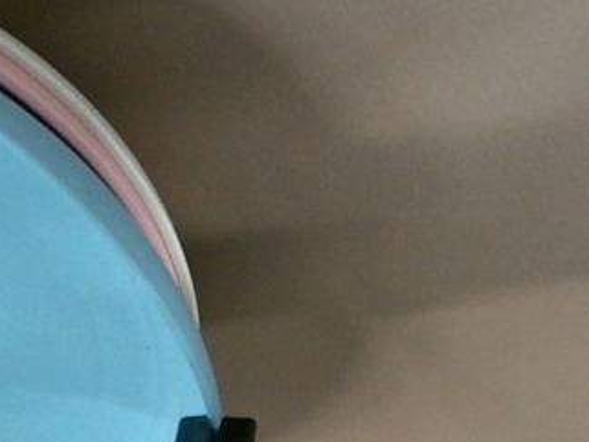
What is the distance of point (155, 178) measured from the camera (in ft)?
0.645

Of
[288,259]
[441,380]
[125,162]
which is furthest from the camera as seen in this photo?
[441,380]

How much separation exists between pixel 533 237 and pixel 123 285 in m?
0.111

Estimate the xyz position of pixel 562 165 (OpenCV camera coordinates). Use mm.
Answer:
(69, -14, 185)

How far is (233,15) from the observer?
16.9 cm

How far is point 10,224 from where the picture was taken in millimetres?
161

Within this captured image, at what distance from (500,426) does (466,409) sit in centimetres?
1.4

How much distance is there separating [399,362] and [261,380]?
46 millimetres

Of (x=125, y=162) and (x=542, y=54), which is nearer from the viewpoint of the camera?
(x=125, y=162)

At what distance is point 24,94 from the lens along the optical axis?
133mm

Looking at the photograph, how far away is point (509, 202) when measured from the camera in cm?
19.2

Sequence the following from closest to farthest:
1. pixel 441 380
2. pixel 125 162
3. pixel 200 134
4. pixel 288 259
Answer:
pixel 125 162, pixel 200 134, pixel 288 259, pixel 441 380

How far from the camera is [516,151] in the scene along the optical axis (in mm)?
183

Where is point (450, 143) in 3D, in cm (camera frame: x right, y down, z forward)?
(4.0, -2.0, 18.4)

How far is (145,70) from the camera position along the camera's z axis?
178 mm

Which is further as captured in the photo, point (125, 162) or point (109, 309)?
point (109, 309)

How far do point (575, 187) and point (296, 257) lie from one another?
7.8cm

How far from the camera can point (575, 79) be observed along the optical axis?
171 millimetres

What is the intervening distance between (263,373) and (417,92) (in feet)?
0.360

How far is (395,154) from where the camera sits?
0.186m

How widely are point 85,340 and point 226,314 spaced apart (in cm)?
5.5

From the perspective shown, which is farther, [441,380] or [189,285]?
[441,380]

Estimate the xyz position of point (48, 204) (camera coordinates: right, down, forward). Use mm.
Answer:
(-54, -4, 154)
